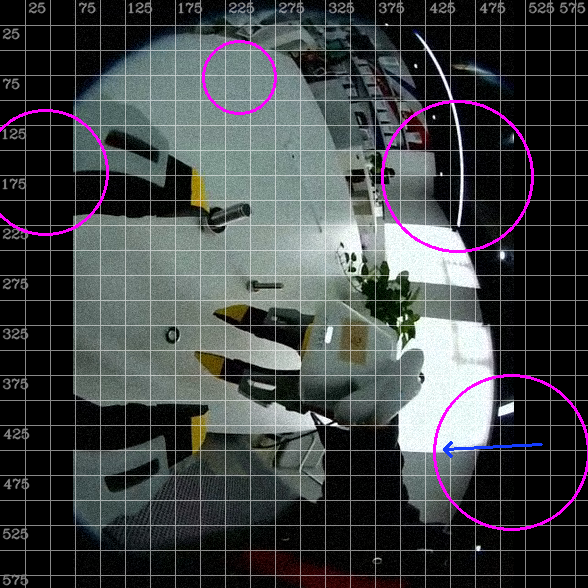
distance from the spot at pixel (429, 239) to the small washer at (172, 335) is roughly 4189 mm
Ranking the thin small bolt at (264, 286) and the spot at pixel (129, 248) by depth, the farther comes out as the thin small bolt at (264, 286).
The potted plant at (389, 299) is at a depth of 743 mm.
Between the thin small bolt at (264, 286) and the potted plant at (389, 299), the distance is 645 mm.
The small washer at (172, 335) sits 188 mm from the camera.
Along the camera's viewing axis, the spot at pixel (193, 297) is 213 mm out.
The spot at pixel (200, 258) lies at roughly 215 mm from the camera.
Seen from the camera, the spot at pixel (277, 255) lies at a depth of 366 mm.
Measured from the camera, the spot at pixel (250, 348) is 315 mm away.
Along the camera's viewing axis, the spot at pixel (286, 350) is 422 mm out.
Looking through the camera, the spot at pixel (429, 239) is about 2931 mm away.
